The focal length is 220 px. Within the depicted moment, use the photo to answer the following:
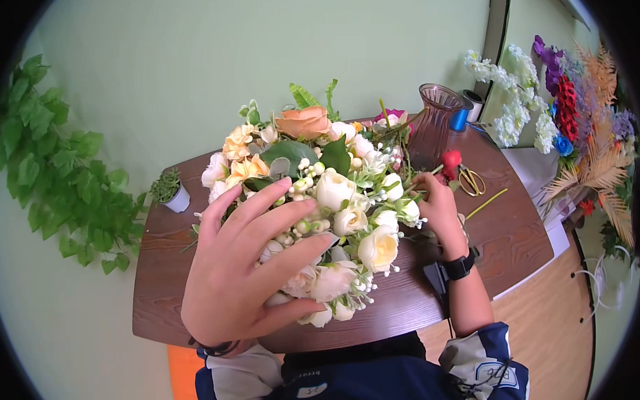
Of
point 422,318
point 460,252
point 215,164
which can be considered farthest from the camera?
point 422,318

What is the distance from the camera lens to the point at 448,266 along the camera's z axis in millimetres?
313

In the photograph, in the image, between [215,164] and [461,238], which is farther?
[461,238]

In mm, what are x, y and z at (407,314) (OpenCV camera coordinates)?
(165, 212, 343)

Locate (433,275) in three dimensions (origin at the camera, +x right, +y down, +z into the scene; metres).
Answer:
(0.196, 0.127, 0.321)

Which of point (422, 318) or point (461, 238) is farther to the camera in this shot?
point (422, 318)

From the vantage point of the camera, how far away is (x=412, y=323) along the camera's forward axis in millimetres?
330

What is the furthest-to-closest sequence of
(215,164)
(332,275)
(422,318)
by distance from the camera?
1. (422,318)
2. (215,164)
3. (332,275)

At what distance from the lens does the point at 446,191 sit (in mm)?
320

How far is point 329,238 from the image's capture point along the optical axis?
0.155 m

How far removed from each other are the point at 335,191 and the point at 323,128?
0.084 metres

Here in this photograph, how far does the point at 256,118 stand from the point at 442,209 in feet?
0.972

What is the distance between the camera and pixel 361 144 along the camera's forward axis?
22.8 centimetres

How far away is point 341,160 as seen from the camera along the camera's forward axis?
19.0 cm

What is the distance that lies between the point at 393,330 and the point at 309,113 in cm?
37.7

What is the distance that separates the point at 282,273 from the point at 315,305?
0.045 metres

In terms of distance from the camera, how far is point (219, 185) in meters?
0.196

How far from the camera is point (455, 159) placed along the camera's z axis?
1.183 feet

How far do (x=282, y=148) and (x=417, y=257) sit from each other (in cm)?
34.4

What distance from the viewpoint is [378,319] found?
0.341 meters

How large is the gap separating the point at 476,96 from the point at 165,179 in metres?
1.019

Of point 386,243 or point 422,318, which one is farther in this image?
point 422,318

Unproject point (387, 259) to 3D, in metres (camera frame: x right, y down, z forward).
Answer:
(0.049, 0.043, 0.148)
